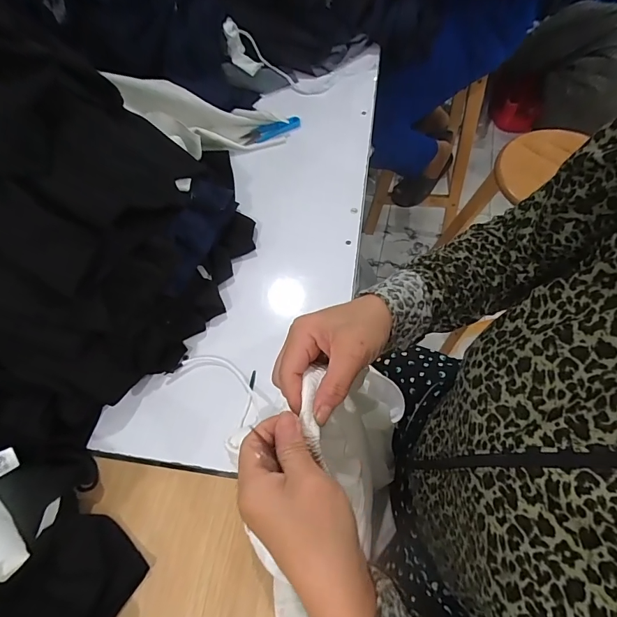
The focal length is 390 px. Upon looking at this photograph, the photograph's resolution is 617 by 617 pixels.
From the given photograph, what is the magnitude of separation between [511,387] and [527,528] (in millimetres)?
85

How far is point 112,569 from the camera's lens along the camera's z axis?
417 mm

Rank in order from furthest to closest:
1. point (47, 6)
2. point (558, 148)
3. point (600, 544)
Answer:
1. point (558, 148)
2. point (47, 6)
3. point (600, 544)

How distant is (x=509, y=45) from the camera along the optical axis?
3.342 feet

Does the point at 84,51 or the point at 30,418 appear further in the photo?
the point at 84,51

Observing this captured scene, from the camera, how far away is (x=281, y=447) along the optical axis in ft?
0.871

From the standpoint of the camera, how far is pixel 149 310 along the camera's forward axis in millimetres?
483

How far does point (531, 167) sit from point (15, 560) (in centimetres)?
104.7

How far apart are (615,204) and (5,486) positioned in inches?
23.37

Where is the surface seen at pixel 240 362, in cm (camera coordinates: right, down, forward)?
(-9.2, 7.3, 53.1)

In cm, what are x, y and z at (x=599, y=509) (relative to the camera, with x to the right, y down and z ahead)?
(14.6, 10.1, 19.7)

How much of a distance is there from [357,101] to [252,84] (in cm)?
21.1

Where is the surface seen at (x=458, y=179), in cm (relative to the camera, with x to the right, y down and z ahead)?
(50.7, -43.7, 132.4)

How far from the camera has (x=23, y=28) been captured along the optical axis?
42.1 centimetres

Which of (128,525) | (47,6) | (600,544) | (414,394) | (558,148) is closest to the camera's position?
(600,544)

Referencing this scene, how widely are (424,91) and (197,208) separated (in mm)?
801

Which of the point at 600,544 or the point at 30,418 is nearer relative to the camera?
the point at 600,544

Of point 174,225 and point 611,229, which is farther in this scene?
point 174,225

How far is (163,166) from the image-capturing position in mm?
502

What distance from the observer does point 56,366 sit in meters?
0.443

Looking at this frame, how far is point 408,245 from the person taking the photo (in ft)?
4.939

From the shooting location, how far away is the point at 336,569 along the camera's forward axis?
224 millimetres

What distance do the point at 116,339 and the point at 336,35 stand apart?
749mm
